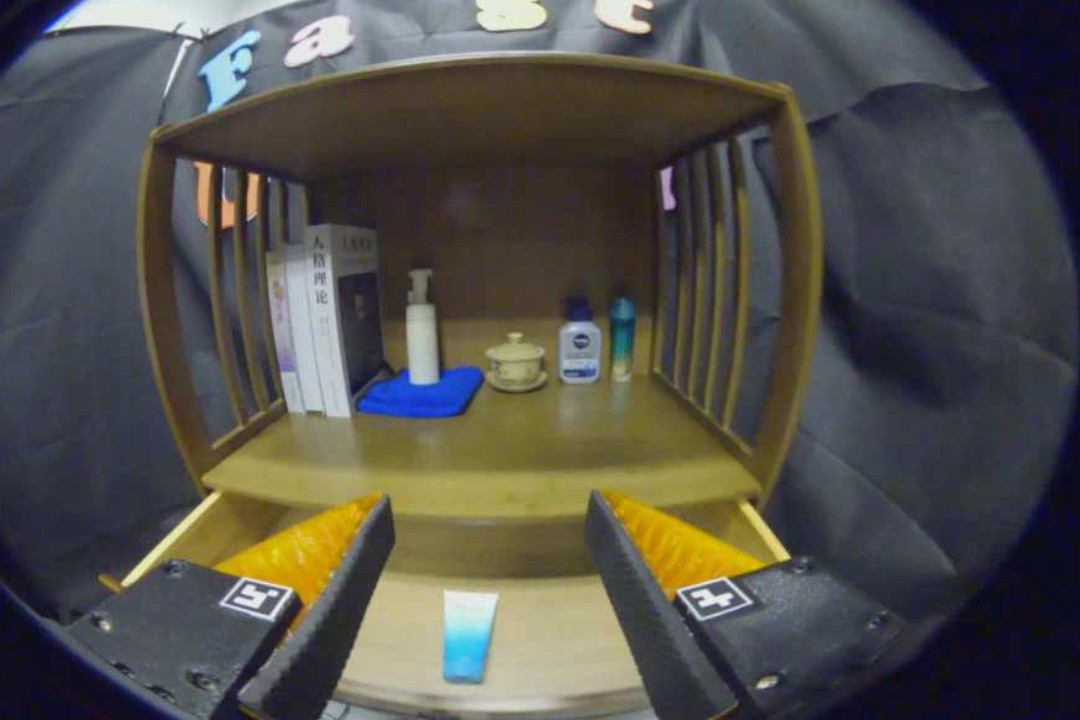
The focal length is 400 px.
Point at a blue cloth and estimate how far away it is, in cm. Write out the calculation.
Location: (394, 399)
Edge pixels: (366, 394), (474, 391)
Size in the image = sqrt((474 - 366)**2 + (394 - 391)**2) = 108 px
Actual size ~ 14.4 cm
Depth = focal length * actual size / size in the image = 400 * 14.4 / 108 = 53.3 cm
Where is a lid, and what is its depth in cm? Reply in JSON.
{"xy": [515, 350], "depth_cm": 55.3}
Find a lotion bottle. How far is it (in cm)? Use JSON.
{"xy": [421, 313], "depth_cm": 55.5}
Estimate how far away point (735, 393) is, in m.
0.35
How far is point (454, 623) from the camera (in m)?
0.25
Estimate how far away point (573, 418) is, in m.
0.47
